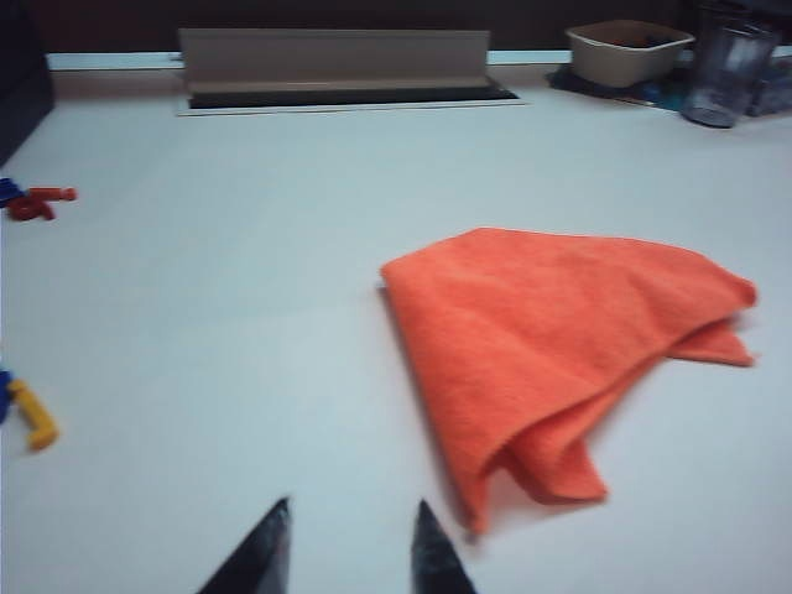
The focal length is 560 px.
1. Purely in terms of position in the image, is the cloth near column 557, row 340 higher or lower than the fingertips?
Higher
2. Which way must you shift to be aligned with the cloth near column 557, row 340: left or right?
Right
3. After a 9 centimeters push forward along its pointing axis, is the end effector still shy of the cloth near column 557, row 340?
Yes
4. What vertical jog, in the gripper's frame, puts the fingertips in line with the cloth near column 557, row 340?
Down by 8.0 centimeters
